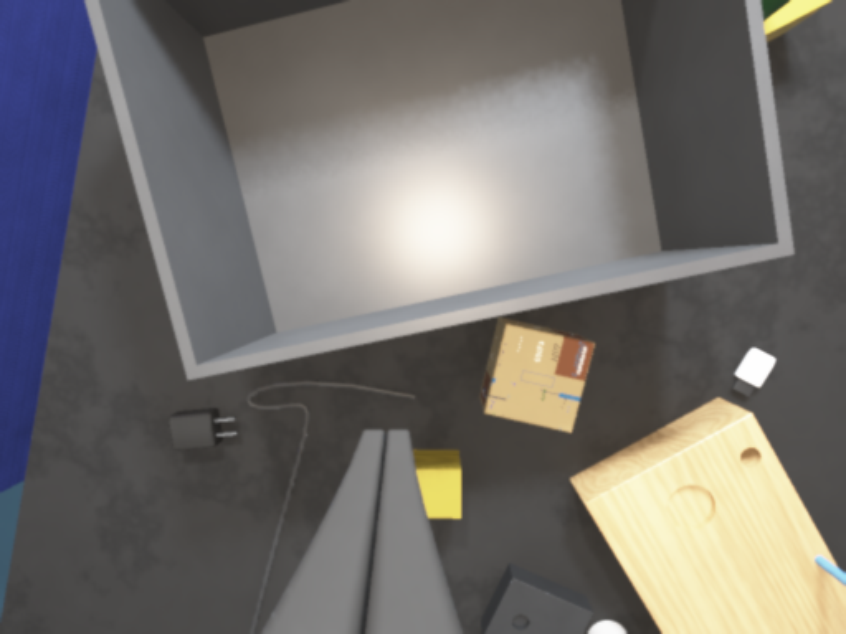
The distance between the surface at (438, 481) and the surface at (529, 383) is 10.6 cm.
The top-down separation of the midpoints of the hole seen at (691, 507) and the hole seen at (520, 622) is 17.1 cm.
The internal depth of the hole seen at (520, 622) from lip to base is 0.5 cm.
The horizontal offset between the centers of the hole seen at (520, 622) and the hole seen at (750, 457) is 22.9 cm.
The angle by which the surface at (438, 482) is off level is 0 degrees.
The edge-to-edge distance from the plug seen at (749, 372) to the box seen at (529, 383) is 13.4 cm.
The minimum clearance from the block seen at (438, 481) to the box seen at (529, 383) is 5.1 cm.
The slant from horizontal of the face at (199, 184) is 90 degrees.
